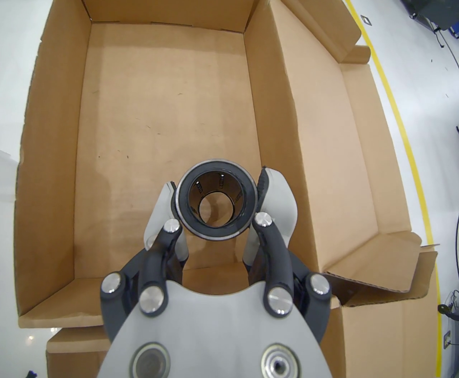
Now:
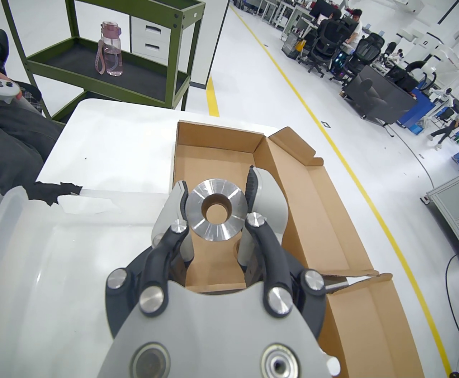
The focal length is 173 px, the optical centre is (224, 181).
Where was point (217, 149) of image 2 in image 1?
[173, 26]
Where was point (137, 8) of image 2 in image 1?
out of view
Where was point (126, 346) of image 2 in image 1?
on the gripper
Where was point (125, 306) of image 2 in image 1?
on the gripper
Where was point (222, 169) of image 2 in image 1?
[179, 67]
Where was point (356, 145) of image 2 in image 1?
[400, 53]
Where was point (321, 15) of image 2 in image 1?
out of view
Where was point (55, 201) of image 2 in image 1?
out of view
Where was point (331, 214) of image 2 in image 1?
[368, 147]
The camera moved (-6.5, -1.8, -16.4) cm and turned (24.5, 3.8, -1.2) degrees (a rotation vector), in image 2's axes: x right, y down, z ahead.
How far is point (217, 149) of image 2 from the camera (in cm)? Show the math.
Same point in image 1: (173, 26)
Lens distortion: too large to triangulate
Estimated depth ≈ 44.9 cm
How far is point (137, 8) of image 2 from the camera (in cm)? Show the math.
Same point in image 1: out of view, so can't triangulate
Estimated depth ≈ 47.9 cm
